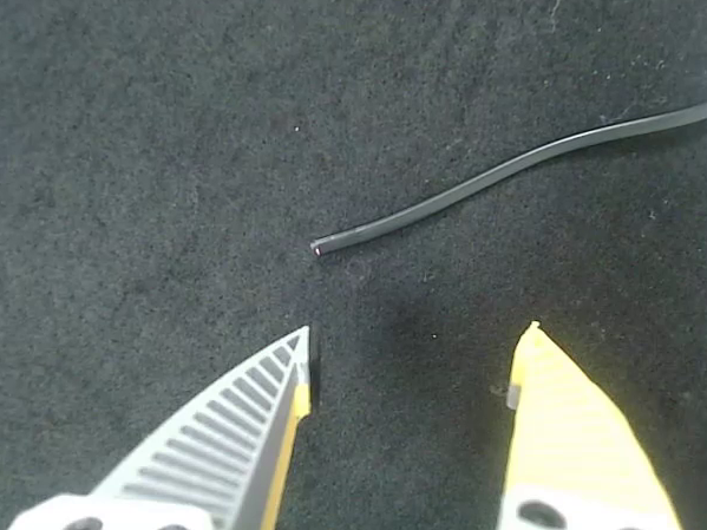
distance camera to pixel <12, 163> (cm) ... 14.8
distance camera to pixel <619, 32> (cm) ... 15.6
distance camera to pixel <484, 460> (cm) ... 16.9
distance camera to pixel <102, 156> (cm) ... 14.9
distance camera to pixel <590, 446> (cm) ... 9.1
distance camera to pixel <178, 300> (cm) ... 15.6
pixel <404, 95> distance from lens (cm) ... 15.3
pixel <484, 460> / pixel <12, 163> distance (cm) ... 16.4
